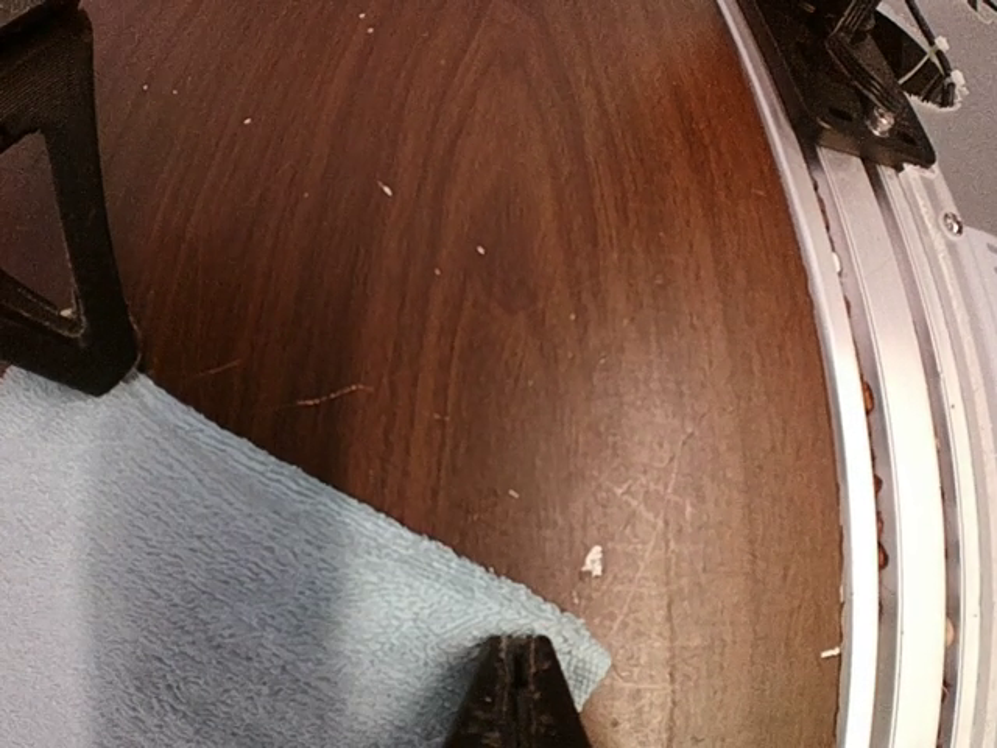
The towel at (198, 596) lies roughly 68 mm from the fingertips.
